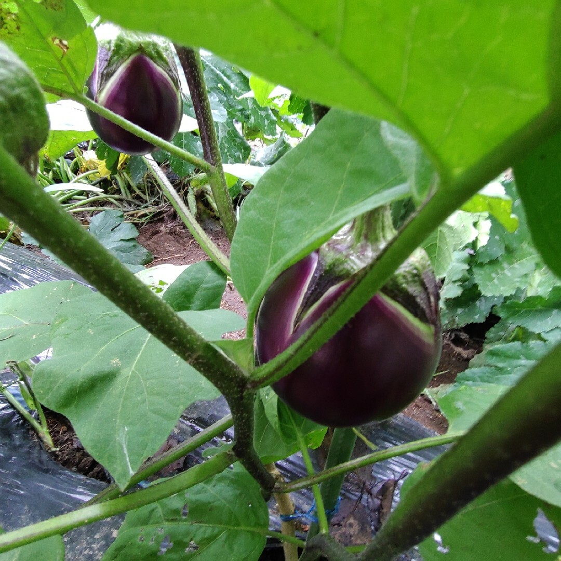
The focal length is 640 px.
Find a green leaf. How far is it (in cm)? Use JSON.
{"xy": [120, 380], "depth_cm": 34.0}
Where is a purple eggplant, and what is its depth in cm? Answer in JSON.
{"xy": [358, 347], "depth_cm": 27.1}
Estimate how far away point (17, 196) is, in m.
0.211
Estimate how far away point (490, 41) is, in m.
0.191
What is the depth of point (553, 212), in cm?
22.9
